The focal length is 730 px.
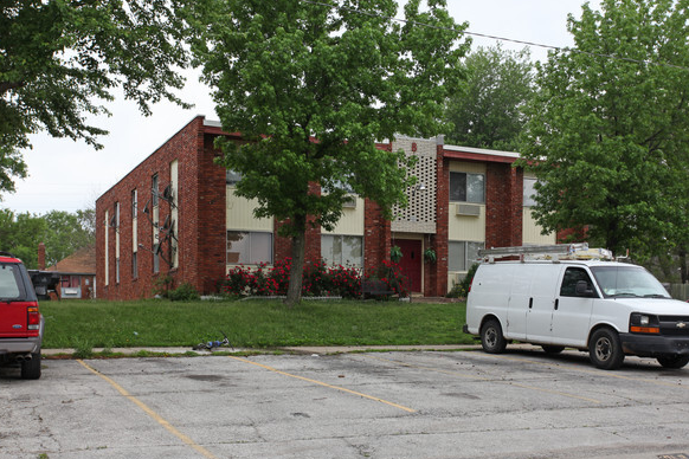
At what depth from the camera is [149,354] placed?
14.0m

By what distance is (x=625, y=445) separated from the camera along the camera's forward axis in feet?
23.7

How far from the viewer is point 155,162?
31150 millimetres

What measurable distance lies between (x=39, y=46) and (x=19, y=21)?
4.71 ft

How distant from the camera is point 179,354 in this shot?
46.7 ft

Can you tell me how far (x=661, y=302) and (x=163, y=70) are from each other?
1313 cm

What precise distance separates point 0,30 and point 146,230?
15861 millimetres

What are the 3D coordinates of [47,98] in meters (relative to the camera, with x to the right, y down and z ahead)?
(-7.67, -3.38, 18.69)

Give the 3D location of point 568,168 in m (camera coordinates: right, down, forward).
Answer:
(6.93, -1.88, 22.49)

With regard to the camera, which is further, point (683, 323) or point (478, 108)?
point (478, 108)

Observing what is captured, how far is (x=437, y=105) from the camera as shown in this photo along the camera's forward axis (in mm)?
20431

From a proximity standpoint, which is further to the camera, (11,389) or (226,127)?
(226,127)

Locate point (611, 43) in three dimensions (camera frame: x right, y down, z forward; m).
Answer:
(8.71, -6.08, 23.71)

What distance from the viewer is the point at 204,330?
17100 millimetres

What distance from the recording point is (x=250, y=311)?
20073 millimetres

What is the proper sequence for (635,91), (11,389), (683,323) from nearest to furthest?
(11,389) < (683,323) < (635,91)

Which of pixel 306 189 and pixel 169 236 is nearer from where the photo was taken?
pixel 306 189

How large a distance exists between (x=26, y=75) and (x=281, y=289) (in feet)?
40.4

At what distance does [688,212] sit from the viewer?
79.1ft

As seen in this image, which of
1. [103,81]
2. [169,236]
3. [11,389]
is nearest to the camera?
[11,389]

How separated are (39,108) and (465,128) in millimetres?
41482

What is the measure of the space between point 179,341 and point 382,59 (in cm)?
954

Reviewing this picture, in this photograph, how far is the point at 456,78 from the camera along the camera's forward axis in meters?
21.1
